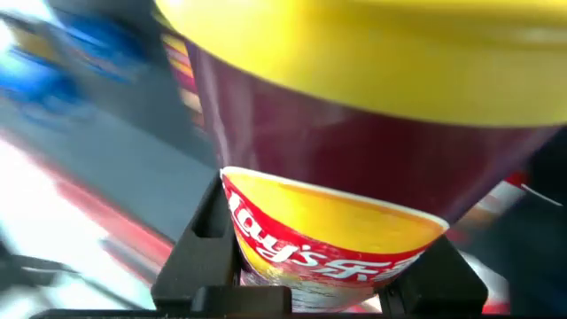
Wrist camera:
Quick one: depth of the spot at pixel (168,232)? 16.0 inches
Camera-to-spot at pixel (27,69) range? 20.0 inches
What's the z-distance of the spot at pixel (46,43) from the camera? 24.7 inches
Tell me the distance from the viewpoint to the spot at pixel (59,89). 21.3 inches
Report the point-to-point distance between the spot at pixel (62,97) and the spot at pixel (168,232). 14.5 inches
